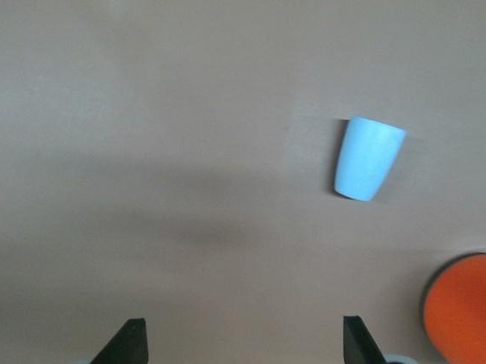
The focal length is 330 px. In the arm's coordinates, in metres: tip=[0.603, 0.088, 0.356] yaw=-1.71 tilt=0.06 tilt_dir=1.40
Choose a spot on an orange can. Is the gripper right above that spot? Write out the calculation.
Orange can: pixel (482, 300)
Where the gripper would land: (272, 213)
Error right in the picture ~ 0.262 m
Error up in the picture ~ -0.095 m
Picture right, in the arm's axes = (cos(yaw), sin(yaw)) = (cos(-1.71), sin(-1.71)) = (-0.139, -0.990)
Picture up, in the arm's axes = (-sin(yaw), cos(yaw)) = (0.990, -0.139)
Move = error right * picture right + error up * picture up = 0.262 * (-0.139, -0.990) + (-0.095) * (0.990, -0.139) = (-0.130, -0.246) m
Target = tip + move = (0.603, 0.088) + (-0.130, -0.246) = (0.473, -0.158) m
Distance to move = sqrt((-0.130)**2 + (-0.246)**2) = 0.278 m
Lined up (within 0.02 m)? 0.278 >= 0.02, so no
